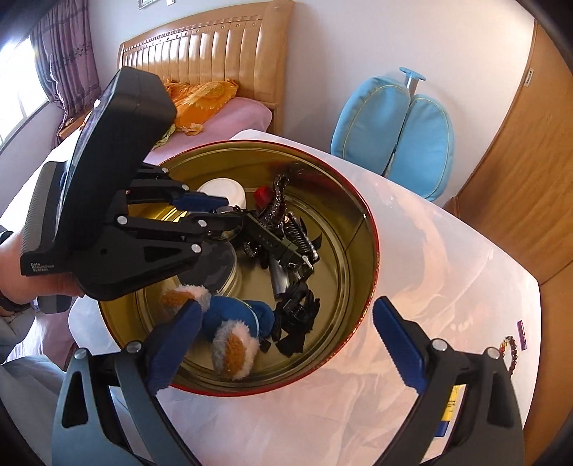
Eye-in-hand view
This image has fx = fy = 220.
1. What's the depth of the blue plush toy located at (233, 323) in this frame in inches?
About 5 in
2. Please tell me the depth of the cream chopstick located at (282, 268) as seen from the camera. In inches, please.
Cream chopstick not visible
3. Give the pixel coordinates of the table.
(448, 258)
